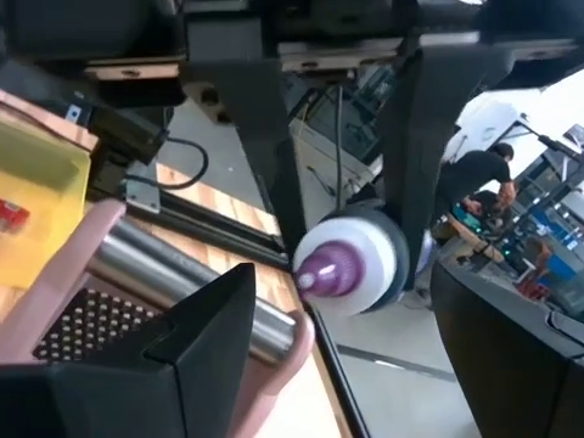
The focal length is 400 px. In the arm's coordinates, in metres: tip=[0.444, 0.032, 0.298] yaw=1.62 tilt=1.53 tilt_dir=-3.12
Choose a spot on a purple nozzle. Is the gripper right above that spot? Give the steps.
Purple nozzle: pixel (324, 273)
Spot straight below the gripper: (354, 283)
Gap right in the image ~ -0.011 m
Gap up in the image ~ -0.008 m, after correcting for the viewing angle (in raw pixels, the point is above the landing spot)
Image right, in the arm's axes = (cos(yaw), sin(yaw)) = (cos(1.62), sin(1.62)) = (-0.049, 0.999)
Image up, in the arm's axes = (-sin(yaw), cos(yaw)) = (-0.999, -0.049)
Move = gap right * image right + gap up * image up = -0.011 * (-0.049, 0.999) + (-0.008) * (-0.999, -0.049) = (0.009, -0.011) m
Goal = tip + move = (0.444, 0.032) + (0.009, -0.011) = (0.453, 0.021) m
Distance to move = sqrt(0.009**2 + (-0.011)**2) = 0.014 m
Lined up (within 0.02 m)? 0.014 < 0.02, so yes
